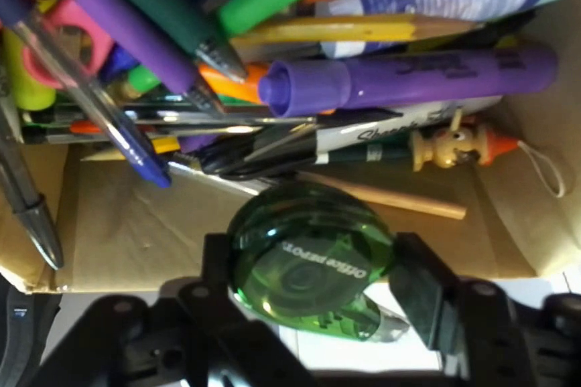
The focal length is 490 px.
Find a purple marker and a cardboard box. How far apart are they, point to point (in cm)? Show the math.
Purple marker: at (306, 88), depth ≈ 15.2 cm
Cardboard box: at (133, 226), depth ≈ 22.4 cm
Difference across the image ≈ 8.1 cm
Depth difference = 22.4 - 15.2 = 7.2 cm
Total distance = √(difference across the image² + depth difference²) = √(8.1² + 7.2²) = 10.8 cm
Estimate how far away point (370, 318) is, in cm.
17.5
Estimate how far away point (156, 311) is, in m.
0.122
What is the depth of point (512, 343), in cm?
9.5
